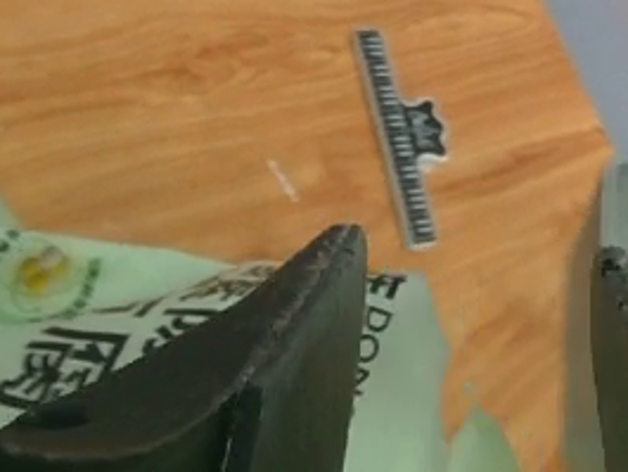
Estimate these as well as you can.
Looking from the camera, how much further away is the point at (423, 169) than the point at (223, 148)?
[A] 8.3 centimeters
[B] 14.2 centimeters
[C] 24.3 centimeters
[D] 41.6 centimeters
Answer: A
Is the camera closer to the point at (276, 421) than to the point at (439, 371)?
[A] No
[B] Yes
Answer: B
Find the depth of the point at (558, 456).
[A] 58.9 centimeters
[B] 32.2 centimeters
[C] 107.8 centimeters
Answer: A
